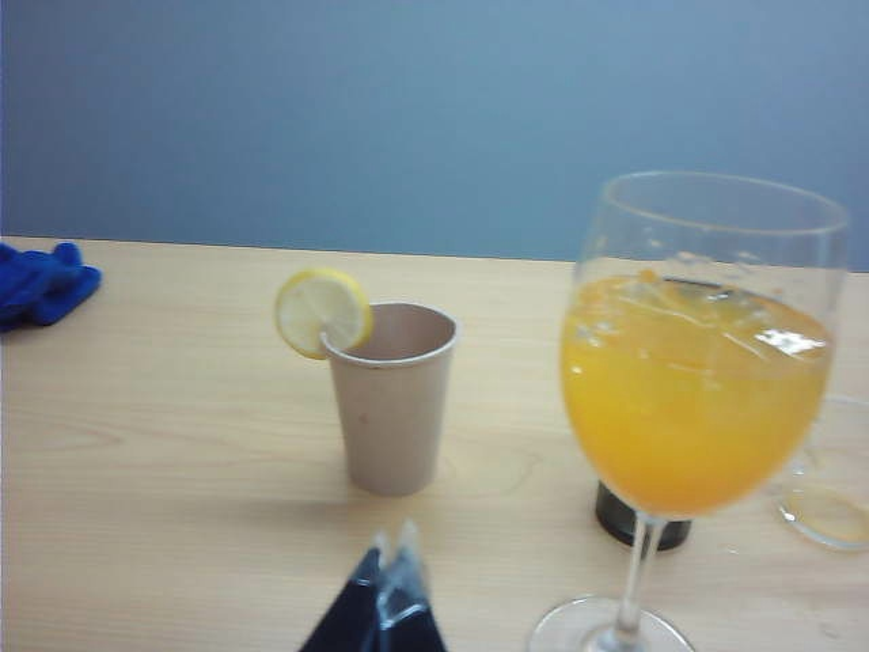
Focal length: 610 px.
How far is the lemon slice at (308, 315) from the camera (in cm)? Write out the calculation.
Actual size ≈ 5.4 cm
Edges: (275, 328), (366, 295)
Size in the image = sqrt((366 - 275)^2 + (328 - 295)^2) = 97 px
Depth = focal length * actual size / size in the image = 610 * 5.4 / 97 = 34.0 cm
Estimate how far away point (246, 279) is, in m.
0.641
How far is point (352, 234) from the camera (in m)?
0.729
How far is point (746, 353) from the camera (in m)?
0.160
